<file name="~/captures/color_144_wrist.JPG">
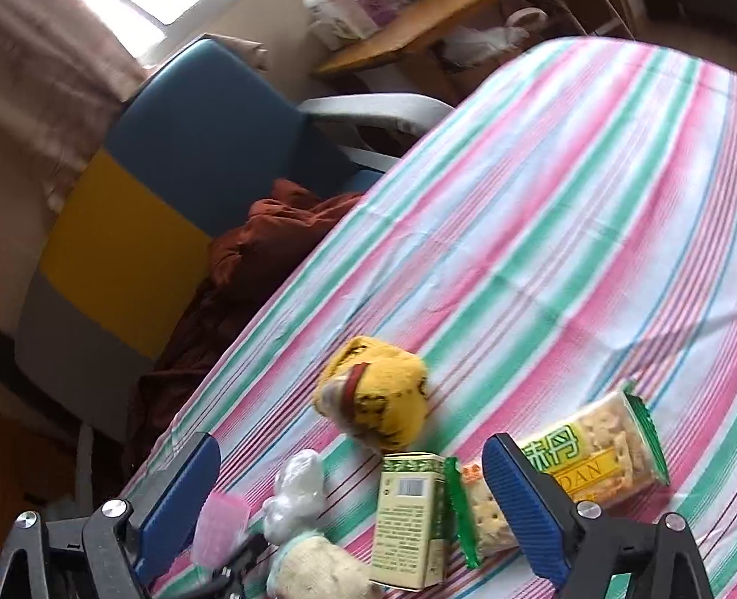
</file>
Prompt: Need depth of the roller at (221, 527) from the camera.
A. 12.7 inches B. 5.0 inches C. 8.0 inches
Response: C

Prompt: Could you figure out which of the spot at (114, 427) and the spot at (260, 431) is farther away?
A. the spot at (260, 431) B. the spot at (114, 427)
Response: B

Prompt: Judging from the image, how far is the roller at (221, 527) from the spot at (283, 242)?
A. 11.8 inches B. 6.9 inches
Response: A

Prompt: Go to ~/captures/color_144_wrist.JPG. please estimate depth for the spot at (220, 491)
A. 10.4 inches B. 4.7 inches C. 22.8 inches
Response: A

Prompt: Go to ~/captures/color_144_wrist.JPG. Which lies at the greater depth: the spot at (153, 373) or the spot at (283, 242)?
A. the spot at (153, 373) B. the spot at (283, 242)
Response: A

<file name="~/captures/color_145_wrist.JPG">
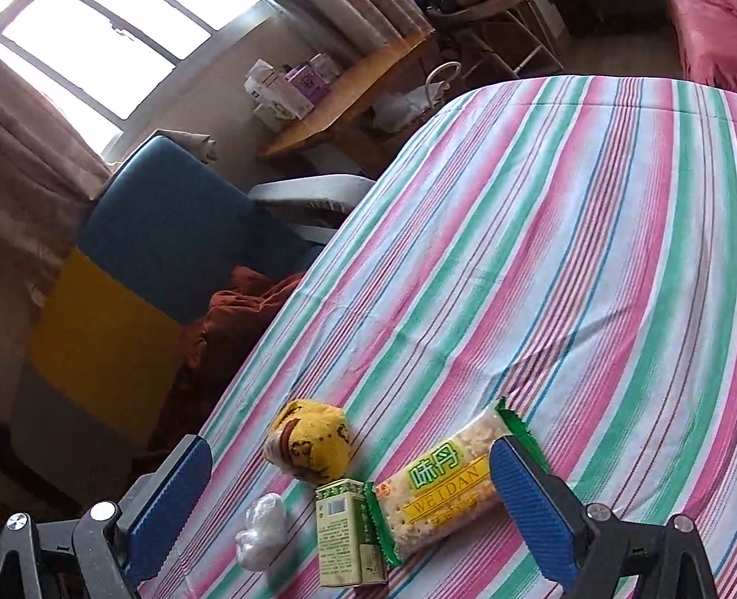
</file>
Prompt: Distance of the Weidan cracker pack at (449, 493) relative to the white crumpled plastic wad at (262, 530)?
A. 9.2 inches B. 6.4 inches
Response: B

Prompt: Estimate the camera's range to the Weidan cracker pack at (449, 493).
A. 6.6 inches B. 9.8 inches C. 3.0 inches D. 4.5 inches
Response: A

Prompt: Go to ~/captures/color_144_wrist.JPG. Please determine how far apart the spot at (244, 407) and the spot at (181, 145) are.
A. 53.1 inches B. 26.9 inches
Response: B

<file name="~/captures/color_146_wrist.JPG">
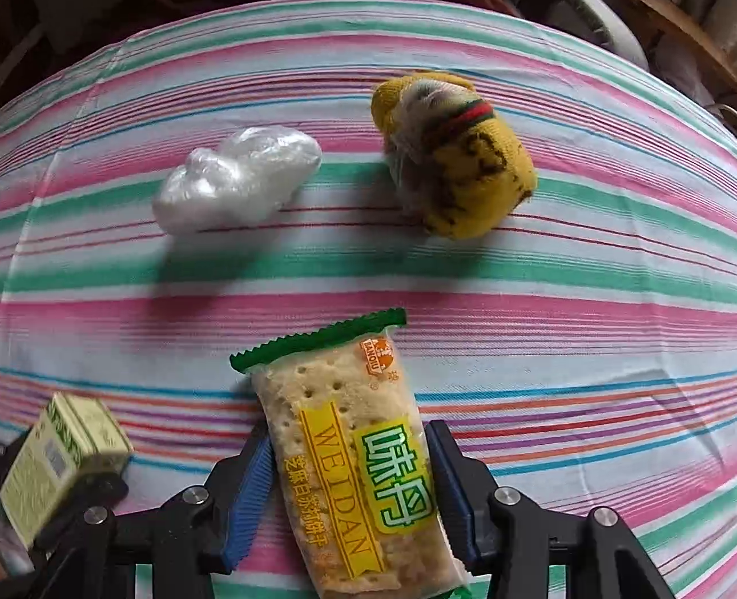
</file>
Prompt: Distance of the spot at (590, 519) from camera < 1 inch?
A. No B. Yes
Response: A

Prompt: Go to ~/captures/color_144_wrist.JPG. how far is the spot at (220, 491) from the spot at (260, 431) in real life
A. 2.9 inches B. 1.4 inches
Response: A

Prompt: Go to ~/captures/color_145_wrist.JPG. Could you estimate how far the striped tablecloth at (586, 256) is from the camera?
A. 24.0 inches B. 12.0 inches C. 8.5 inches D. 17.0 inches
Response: C

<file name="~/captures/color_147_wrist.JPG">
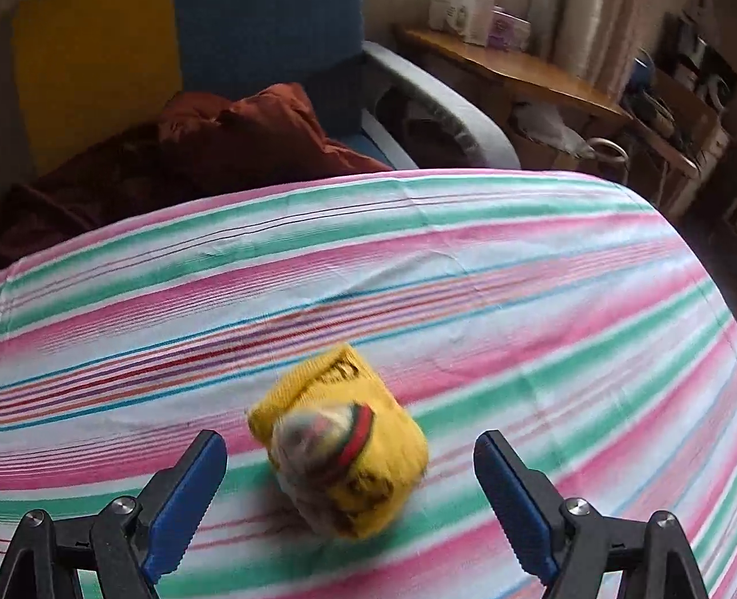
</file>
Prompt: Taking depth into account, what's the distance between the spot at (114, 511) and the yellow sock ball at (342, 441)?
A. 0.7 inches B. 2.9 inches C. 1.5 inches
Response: B

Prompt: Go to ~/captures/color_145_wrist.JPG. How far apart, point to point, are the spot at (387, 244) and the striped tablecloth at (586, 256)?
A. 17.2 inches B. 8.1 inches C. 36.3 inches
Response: B

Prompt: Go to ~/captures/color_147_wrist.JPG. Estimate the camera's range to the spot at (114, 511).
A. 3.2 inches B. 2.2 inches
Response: B

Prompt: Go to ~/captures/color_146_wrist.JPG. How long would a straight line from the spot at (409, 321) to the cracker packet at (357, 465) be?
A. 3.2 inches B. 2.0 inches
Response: B

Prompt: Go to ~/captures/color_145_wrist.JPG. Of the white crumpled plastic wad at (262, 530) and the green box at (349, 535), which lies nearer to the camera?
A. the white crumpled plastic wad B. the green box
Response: B

